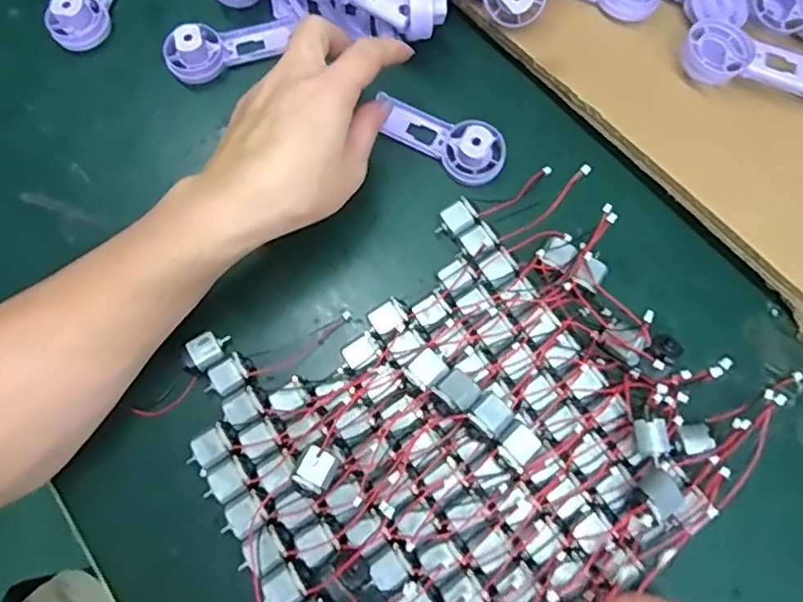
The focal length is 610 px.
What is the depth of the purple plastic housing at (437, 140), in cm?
40.1
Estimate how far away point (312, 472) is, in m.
0.308
